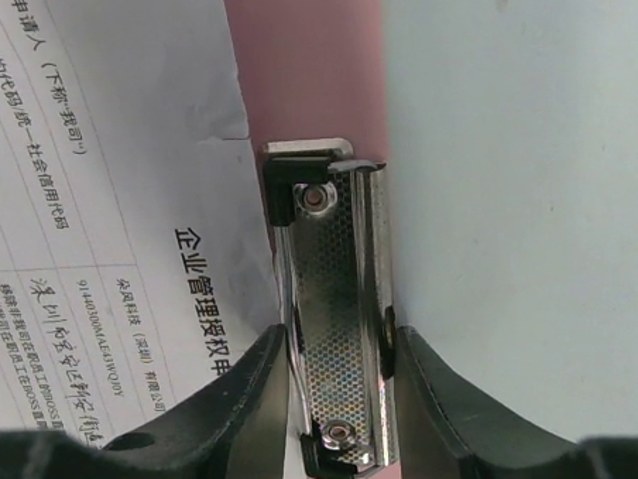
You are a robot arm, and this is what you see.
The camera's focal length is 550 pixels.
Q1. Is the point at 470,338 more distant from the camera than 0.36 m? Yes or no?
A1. no

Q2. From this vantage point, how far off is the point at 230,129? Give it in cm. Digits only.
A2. 13.3

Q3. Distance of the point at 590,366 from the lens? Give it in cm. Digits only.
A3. 15.0

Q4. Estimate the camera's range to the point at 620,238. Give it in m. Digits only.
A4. 0.135

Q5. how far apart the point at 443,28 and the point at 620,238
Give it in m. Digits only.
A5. 0.068

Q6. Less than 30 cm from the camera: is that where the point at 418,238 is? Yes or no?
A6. yes

